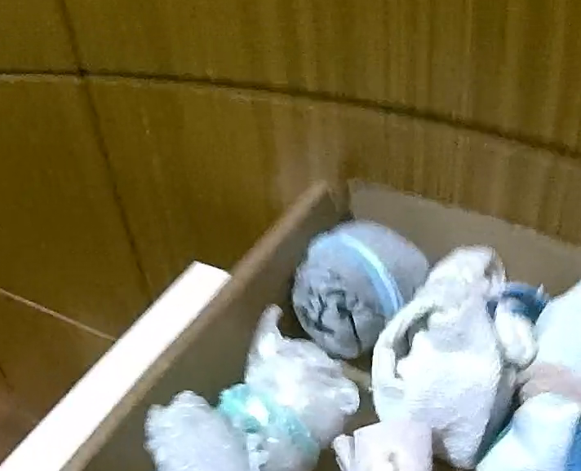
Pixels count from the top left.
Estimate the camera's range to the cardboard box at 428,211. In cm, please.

roughly 25.5cm

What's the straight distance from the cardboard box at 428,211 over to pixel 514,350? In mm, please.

roughly 85mm

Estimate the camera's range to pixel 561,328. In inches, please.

roughly 7.2in

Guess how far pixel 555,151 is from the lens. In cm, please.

roughly 21.5cm

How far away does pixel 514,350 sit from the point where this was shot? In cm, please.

roughly 18.5cm

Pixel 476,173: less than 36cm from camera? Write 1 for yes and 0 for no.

1

